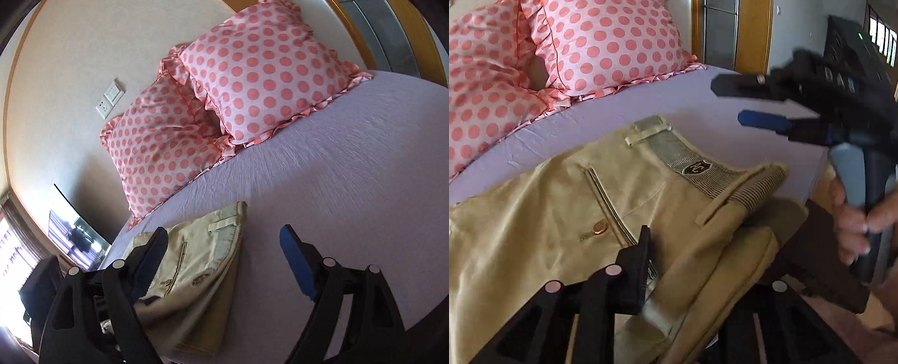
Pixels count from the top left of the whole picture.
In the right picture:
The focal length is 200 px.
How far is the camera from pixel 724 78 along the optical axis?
12.1cm

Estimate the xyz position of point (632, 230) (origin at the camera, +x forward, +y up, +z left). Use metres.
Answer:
(0.136, -0.034, 0.029)

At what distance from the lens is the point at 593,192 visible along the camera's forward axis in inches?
6.34

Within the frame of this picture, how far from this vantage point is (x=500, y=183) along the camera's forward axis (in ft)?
0.650

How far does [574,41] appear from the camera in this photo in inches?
12.38

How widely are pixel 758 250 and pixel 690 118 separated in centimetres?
25.6

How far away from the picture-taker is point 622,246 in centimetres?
12.8

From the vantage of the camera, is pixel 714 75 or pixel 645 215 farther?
pixel 714 75

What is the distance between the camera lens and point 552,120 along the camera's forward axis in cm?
31.9

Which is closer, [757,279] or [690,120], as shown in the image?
[757,279]

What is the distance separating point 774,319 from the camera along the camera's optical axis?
0.050 m

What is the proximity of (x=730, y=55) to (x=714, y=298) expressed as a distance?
6.211ft

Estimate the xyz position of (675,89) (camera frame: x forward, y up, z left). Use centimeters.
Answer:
(41.1, 20.7, -0.6)

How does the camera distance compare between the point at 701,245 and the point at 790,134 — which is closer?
the point at 701,245

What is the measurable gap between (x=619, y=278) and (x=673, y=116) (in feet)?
0.910

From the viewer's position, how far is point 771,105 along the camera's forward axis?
366 mm

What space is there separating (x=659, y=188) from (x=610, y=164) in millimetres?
57
